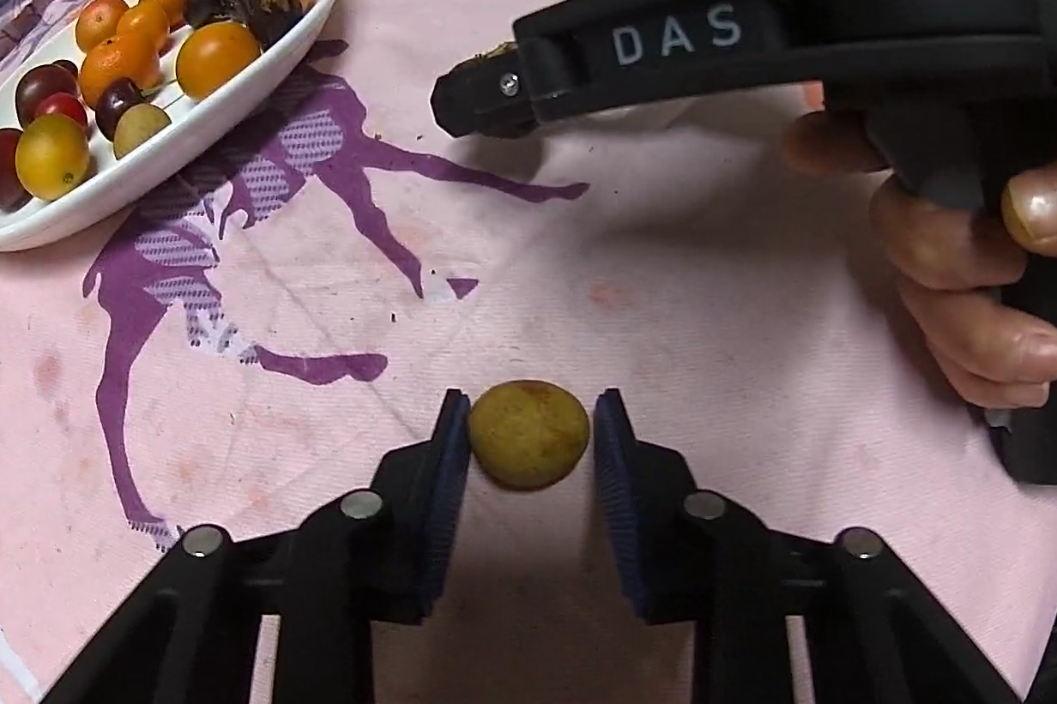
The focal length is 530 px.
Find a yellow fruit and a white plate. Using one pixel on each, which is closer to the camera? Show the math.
Yellow fruit: pixel (530, 434), depth ≈ 11.0 cm
White plate: pixel (130, 183), depth ≈ 14.2 cm
Comparison: 11.0 < 14.2
Answer: yellow fruit
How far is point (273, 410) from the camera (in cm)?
12.8
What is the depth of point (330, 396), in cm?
13.2
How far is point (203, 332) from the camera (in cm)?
14.1
